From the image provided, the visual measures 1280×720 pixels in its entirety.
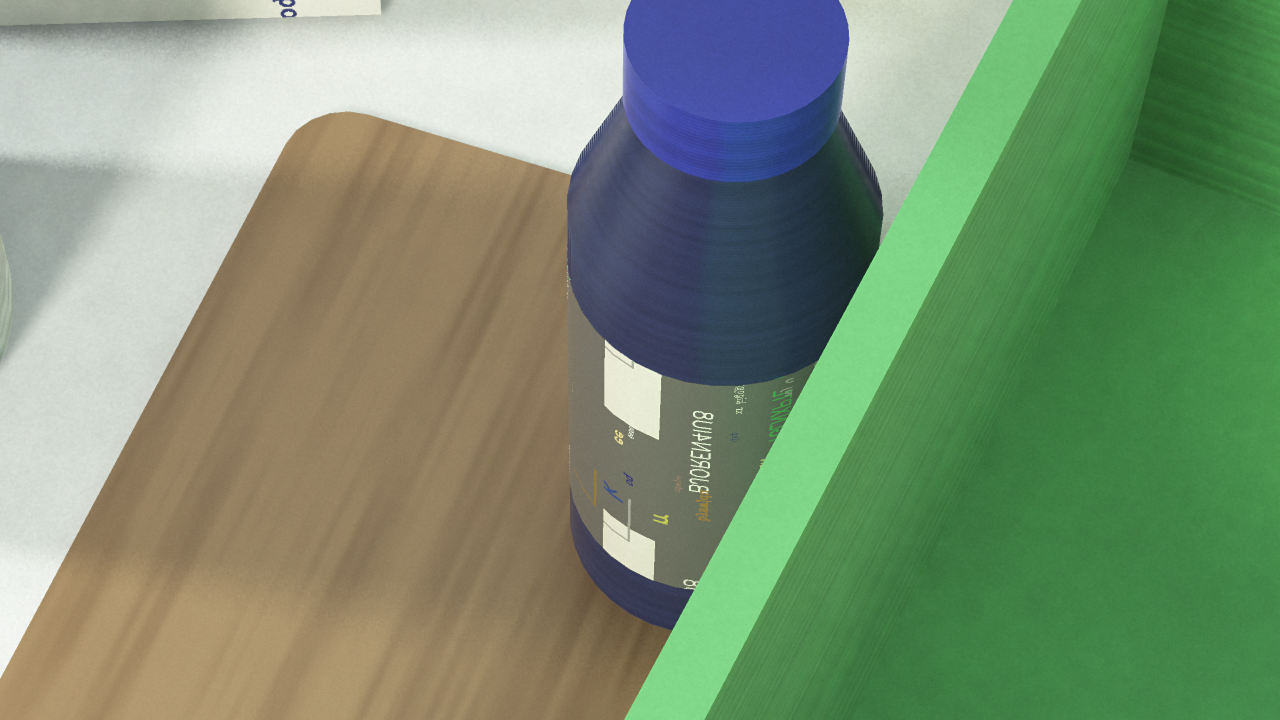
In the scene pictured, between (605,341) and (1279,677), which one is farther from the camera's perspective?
(1279,677)

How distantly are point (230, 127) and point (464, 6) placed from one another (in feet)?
0.167

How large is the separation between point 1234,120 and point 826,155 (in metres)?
0.138

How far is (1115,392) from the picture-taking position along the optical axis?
1.687ft

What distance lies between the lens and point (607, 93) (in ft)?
1.815

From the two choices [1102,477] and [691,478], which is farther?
[1102,477]

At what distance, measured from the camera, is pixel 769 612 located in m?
0.363

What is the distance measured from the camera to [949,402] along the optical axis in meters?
0.443

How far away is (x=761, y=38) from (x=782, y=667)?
0.083 m

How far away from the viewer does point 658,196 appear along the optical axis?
1.337 ft

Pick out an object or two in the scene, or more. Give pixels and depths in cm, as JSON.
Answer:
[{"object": "bottle", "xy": [704, 277], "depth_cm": 41.2}]

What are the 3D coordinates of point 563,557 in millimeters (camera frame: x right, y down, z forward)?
(-13, 33, 498)

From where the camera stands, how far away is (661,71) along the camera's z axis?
0.393 m

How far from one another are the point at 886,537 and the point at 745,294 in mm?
46

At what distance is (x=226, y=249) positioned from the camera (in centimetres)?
53.3

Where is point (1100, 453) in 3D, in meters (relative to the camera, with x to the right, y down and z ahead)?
(0.078, 0.016, 0.507)

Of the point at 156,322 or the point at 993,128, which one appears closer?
the point at 993,128

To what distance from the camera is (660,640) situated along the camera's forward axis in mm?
490
